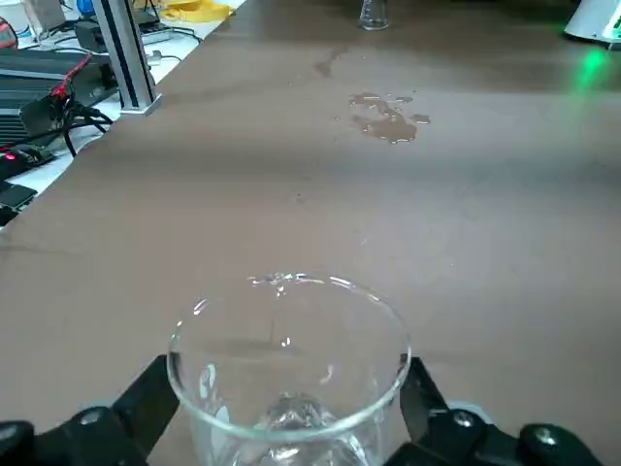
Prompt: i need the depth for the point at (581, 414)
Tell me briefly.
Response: Estimated at 0.247 metres.

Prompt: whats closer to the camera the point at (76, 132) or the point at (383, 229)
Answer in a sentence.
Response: The closer one is the point at (383, 229).

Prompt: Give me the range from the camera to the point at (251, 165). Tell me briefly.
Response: Roughly 0.481 metres.

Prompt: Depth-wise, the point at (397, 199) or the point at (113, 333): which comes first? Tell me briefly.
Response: The point at (113, 333), I think.

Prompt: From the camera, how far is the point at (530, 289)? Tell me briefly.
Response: Looks like 0.328 metres.

